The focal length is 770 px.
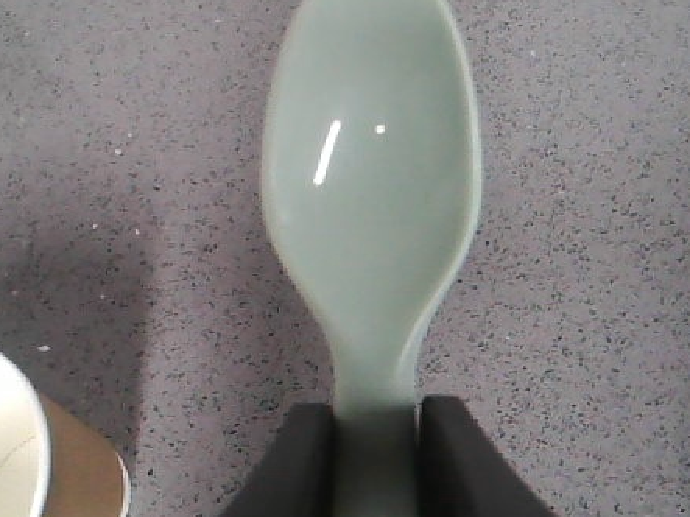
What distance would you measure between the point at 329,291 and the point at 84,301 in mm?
274

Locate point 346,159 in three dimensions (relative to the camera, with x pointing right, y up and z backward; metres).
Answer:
(0.000, 0.017, -0.132)

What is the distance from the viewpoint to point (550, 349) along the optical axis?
1.166ft

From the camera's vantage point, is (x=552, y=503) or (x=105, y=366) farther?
(x=105, y=366)

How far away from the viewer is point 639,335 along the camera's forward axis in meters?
0.356

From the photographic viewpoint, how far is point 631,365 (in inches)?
13.84

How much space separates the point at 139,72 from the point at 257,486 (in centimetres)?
36.1

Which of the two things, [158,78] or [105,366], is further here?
[158,78]

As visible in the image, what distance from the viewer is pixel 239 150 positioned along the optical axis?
0.396 metres

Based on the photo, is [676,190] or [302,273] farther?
[676,190]

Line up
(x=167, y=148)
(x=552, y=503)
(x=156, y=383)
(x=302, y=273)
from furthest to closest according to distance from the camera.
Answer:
1. (x=167, y=148)
2. (x=156, y=383)
3. (x=552, y=503)
4. (x=302, y=273)

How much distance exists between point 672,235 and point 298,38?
0.287 m

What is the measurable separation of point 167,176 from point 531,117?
7.47 inches

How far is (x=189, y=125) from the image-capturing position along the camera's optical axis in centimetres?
40.2

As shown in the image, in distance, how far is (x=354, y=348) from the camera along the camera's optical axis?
0.397 ft

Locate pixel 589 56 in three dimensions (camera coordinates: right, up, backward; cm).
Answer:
(13.1, 10.8, -41.0)

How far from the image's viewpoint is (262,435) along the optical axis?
34.7cm

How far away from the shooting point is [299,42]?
141 millimetres

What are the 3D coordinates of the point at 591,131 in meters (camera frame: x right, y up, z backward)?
(0.127, 0.066, -0.394)

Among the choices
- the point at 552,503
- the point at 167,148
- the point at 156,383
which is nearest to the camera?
the point at 552,503

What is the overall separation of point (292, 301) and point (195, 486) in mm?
93

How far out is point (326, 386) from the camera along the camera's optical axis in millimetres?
352

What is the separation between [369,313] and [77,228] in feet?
0.965
